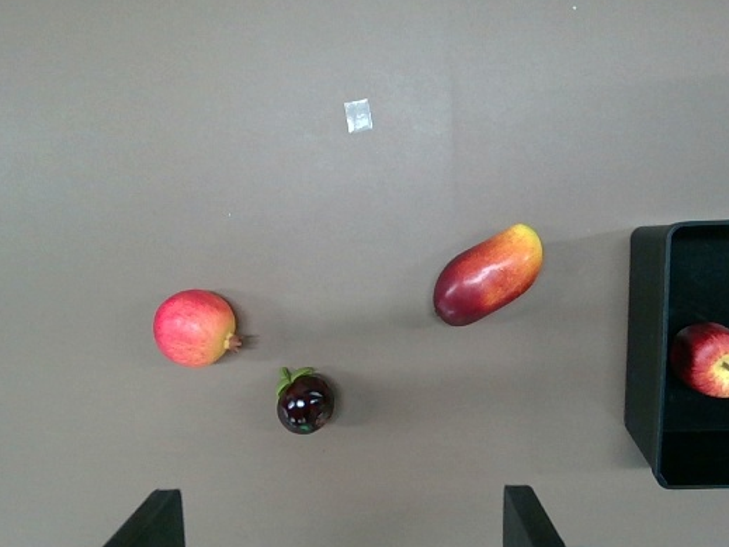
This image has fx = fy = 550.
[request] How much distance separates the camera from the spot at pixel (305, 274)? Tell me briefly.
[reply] The spot at pixel (305, 274) sits about 0.573 metres away.
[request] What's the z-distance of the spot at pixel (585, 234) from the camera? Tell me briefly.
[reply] Roughly 0.546 metres.
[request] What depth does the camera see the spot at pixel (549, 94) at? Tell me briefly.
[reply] 0.530 metres from the camera.
